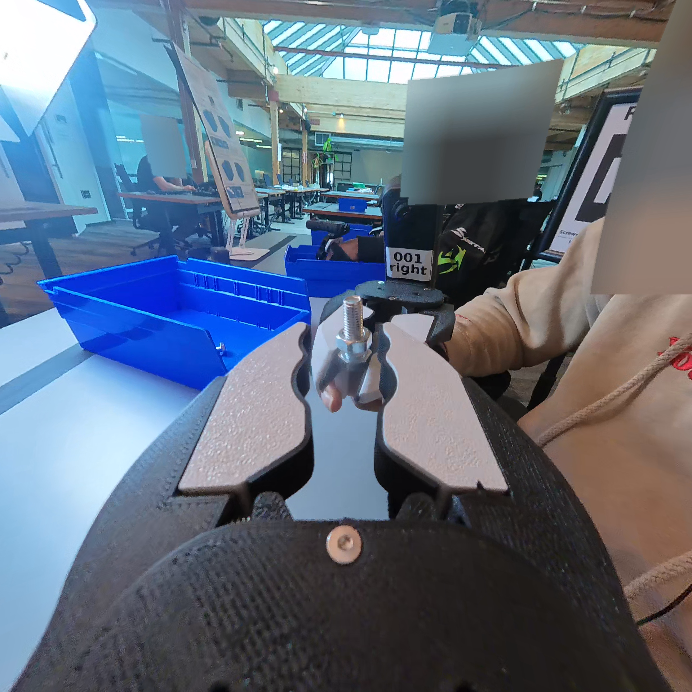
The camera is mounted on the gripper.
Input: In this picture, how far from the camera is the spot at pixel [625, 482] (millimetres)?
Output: The camera is 200 mm from the spot at pixel [625, 482].
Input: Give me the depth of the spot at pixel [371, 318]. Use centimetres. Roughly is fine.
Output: Estimated at 20 cm.
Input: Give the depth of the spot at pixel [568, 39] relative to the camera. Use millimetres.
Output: I'd estimate 3726 mm.
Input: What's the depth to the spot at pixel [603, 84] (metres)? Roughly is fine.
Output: Around 4.62 m.
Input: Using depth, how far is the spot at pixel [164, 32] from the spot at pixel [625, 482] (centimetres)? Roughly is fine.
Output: It comes to 735 cm.
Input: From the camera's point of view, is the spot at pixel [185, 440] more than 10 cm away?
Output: No
